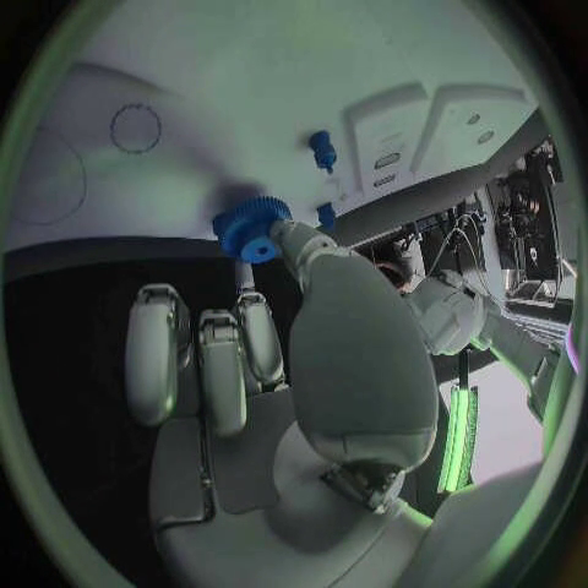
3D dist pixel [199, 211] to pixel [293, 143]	3.3 inches
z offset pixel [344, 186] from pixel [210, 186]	2.3 inches
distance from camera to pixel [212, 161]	3.1 inches
